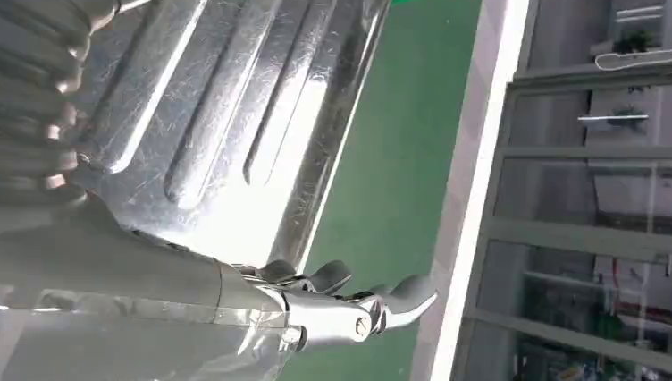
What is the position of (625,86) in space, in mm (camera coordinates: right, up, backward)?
(1807, 650, -2386)

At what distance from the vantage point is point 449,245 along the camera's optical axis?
241.2 centimetres

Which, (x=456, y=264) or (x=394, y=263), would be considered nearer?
(x=394, y=263)

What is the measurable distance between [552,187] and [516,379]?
1276 millimetres

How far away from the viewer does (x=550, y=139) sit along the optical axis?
2.67 m

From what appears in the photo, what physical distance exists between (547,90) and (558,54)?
39.8 cm

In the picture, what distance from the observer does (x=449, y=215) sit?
2.38 m

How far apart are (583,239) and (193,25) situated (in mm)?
2657

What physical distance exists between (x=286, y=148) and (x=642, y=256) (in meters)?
2.59

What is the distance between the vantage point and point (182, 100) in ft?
0.68

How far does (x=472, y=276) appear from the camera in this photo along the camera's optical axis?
8.485 feet

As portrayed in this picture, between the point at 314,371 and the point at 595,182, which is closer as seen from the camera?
the point at 314,371

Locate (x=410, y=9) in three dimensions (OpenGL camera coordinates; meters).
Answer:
(0.103, 0.250, -0.530)

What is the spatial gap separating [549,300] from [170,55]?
2.79m

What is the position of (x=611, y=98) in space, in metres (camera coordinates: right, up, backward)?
(1.822, 0.606, -2.532)

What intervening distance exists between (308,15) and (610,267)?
2717 millimetres

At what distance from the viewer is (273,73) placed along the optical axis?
254mm

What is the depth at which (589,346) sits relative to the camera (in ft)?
6.95

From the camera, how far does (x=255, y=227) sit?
245 mm

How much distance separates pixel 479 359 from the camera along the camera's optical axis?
8.138ft

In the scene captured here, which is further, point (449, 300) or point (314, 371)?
point (449, 300)
